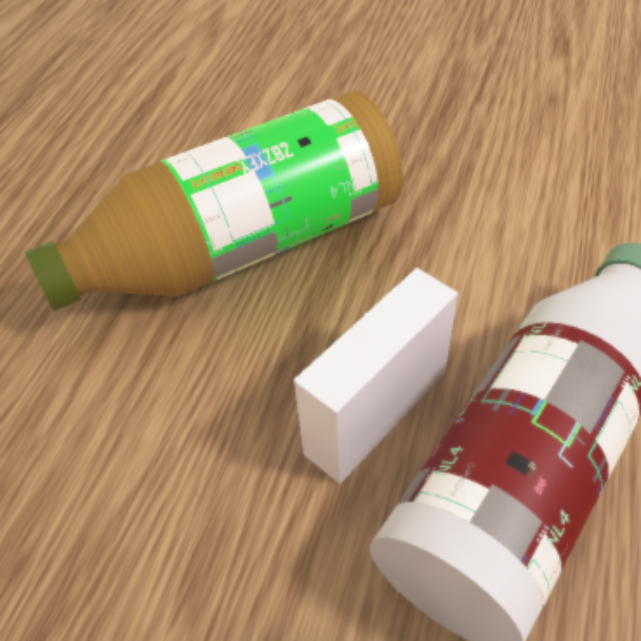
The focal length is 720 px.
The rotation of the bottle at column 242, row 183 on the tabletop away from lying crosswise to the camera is 30 degrees.
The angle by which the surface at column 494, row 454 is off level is 14 degrees.
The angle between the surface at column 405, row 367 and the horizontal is 90 degrees.
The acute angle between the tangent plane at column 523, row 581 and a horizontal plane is 45 degrees.
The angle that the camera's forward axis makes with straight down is 39 degrees.
